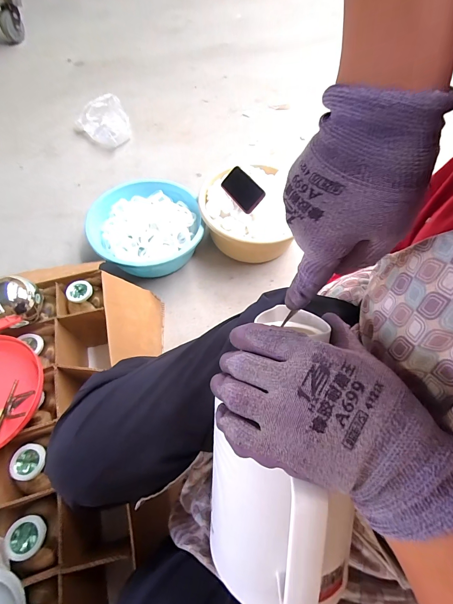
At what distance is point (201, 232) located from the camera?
2.947 feet

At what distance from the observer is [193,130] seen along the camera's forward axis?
1446 mm

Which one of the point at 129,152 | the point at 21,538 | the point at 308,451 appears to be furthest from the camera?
the point at 129,152

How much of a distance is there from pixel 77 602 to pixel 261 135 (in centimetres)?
170.6

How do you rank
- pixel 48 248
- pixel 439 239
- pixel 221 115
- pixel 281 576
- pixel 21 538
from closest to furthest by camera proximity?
pixel 439 239, pixel 281 576, pixel 21 538, pixel 48 248, pixel 221 115

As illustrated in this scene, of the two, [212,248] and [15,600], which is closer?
[15,600]

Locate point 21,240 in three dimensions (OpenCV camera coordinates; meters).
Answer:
(-0.732, -0.221, 1.024)

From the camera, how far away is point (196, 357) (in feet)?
1.16

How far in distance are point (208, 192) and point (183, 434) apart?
2.703ft

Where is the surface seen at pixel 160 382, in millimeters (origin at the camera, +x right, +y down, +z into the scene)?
(-75, 91, 326)

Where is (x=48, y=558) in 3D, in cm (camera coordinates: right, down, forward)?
(-30.8, 44.4, 49.8)

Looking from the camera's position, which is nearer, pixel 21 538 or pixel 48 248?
pixel 21 538

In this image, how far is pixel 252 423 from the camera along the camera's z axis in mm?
174

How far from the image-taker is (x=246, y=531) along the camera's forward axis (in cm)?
23.9

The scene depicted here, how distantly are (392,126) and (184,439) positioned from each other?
0.33 meters

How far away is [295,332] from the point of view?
0.638 feet

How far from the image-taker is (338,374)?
6.57 inches

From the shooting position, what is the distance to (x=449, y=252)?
0.567ft

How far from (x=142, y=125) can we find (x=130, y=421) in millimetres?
1524

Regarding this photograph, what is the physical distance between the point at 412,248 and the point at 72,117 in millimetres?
1803

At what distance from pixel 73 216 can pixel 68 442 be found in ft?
3.36

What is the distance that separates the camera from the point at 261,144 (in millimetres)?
1367
